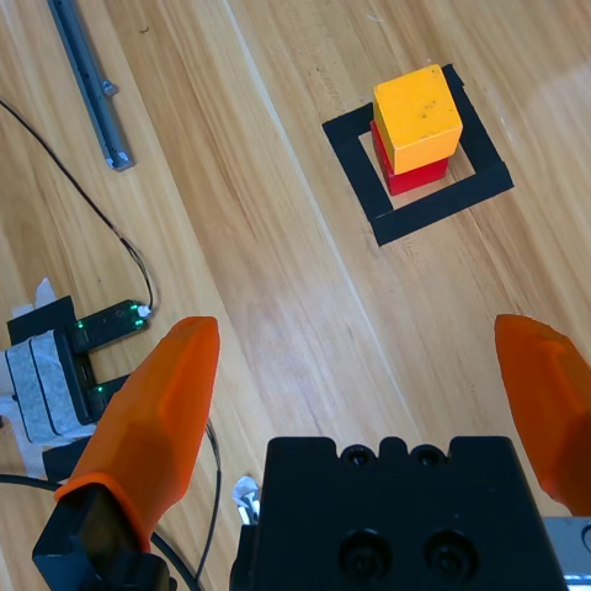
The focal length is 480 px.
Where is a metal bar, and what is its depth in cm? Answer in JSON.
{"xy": [96, 89], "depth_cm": 36.6}
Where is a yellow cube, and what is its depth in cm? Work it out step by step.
Location: (419, 122)
Endpoints: (402, 77), (433, 161)
Size in pixels = √((433 − 402)² + (161 − 77)²) = 90 px
Actual size ≈ 5.1 cm
Distance = focal length × actual size ÷ size in pixels = 480 × 5.1 ÷ 90 = 27.2 cm
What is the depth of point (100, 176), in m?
0.374
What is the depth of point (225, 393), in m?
0.345
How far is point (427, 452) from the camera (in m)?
0.082
